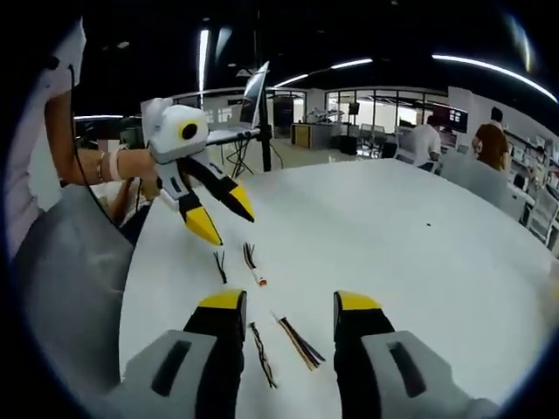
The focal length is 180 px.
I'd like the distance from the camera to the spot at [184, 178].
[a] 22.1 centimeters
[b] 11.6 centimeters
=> [a] 22.1 centimeters
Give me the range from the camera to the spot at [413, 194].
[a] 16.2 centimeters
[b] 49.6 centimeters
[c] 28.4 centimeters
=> [b] 49.6 centimeters
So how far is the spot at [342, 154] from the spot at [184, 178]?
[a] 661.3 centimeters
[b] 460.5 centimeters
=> [b] 460.5 centimeters
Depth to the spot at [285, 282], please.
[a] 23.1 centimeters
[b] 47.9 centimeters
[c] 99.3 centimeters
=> [a] 23.1 centimeters
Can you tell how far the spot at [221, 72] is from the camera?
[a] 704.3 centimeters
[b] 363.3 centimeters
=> [b] 363.3 centimeters
